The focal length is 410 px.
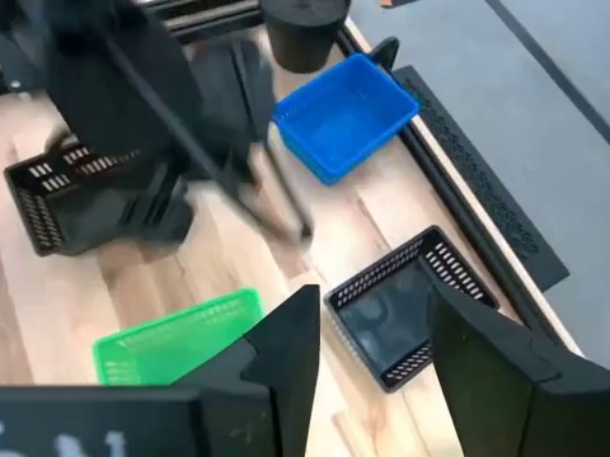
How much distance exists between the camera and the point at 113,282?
478 millimetres

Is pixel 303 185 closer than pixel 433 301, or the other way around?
pixel 433 301

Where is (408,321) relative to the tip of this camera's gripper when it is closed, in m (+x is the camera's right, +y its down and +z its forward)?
(0.102, 0.089, 0.361)

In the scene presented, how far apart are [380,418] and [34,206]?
446 mm

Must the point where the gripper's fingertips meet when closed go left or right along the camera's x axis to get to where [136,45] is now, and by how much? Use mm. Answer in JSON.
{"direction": "left", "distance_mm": 100}

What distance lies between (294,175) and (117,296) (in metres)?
0.257

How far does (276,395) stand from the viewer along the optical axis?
2.30 inches

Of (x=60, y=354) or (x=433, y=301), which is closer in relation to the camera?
(x=433, y=301)

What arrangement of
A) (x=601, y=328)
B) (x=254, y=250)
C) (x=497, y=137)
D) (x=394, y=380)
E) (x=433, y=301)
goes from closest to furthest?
1. (x=433, y=301)
2. (x=394, y=380)
3. (x=254, y=250)
4. (x=601, y=328)
5. (x=497, y=137)

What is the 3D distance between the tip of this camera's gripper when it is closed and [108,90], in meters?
0.181

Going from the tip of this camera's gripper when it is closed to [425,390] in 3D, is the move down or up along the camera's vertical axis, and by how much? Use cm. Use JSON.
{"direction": "down", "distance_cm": 15.9}

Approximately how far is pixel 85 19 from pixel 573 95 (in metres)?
2.027

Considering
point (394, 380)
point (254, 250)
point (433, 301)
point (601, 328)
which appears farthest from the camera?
point (601, 328)

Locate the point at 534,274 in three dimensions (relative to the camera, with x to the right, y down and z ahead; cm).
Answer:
(45.7, 9.2, 78.8)

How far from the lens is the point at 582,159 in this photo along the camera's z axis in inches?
61.08

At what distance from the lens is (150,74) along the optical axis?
216 mm

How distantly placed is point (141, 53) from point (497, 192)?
0.799 m

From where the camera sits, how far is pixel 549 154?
155.1 centimetres

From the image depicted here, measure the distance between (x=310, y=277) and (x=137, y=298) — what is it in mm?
195

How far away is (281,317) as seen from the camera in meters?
0.082

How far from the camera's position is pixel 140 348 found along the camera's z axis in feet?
1.413

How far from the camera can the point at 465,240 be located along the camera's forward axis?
0.517 m

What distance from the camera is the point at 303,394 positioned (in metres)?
0.080

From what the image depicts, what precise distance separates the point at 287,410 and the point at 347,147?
1.684 ft

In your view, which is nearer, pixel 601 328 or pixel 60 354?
pixel 60 354

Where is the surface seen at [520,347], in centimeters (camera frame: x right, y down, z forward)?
(3.7, 2.0, 6.7)

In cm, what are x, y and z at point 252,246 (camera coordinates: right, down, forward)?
(-6.3, 2.2, 50.8)
